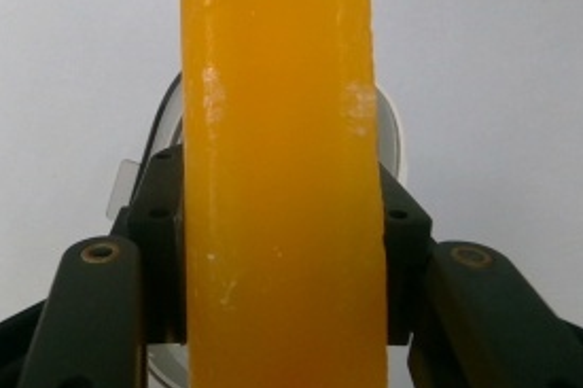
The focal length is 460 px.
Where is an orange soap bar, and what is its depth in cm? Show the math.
Pixel: (283, 189)
Edge pixels: (184, 196), (379, 193)
Size in the image = sqrt((379 - 184)**2 + (196 - 193)**2) = 195 px
Actual size ~ 3.3 cm
Depth = focal length * actual size / size in the image = 460 * 3.3 / 195 = 7.8 cm
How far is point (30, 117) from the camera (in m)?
0.231
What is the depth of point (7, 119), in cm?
23.3
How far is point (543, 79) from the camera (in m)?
0.195
